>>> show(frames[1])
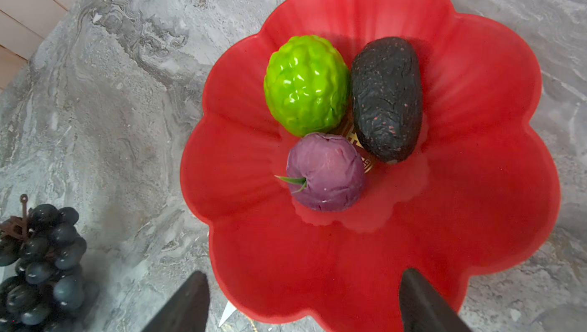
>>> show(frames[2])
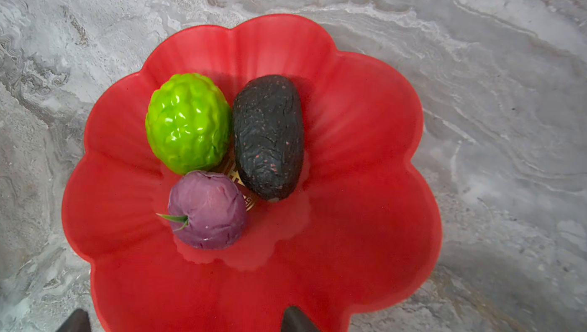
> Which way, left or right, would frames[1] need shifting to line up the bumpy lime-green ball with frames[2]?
left
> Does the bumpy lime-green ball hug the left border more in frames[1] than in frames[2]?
no
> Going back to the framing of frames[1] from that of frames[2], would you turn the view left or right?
left
